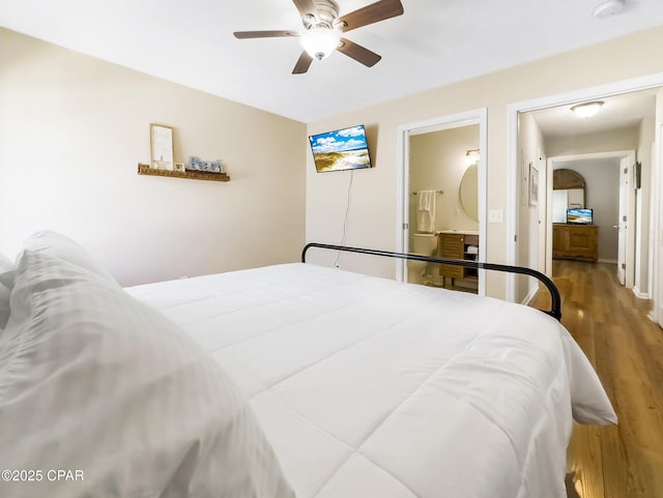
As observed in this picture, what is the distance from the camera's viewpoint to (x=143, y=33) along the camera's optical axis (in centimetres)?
211

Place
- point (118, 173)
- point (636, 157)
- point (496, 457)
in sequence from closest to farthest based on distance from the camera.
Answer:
point (496, 457) < point (118, 173) < point (636, 157)

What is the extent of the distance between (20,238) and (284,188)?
244 cm

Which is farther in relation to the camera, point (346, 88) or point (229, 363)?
point (346, 88)

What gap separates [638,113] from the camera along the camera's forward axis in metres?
3.93

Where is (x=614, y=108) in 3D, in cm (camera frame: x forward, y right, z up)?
(375, 347, 173)

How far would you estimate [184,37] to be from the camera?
7.08 ft

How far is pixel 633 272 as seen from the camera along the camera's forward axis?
4285mm

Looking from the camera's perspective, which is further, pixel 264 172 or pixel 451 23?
pixel 264 172

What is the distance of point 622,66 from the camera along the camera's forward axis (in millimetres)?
2139

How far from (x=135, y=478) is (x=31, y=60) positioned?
3095 mm

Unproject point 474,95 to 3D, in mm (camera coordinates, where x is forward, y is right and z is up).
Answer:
(2752, 1292, 1380)

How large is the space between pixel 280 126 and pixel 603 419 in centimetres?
378

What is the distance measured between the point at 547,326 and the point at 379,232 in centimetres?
236

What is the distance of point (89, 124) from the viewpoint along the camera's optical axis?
94.4 inches

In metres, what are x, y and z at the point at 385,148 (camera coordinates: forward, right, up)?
(3.37, 0.60, 1.11)

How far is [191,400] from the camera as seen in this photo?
391mm

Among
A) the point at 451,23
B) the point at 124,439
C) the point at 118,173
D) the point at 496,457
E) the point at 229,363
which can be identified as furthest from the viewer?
the point at 118,173

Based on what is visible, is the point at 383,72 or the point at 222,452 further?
the point at 383,72

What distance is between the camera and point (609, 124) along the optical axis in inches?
173

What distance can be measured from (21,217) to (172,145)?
1237mm

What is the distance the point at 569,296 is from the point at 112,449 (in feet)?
16.7

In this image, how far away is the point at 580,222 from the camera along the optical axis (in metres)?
6.97
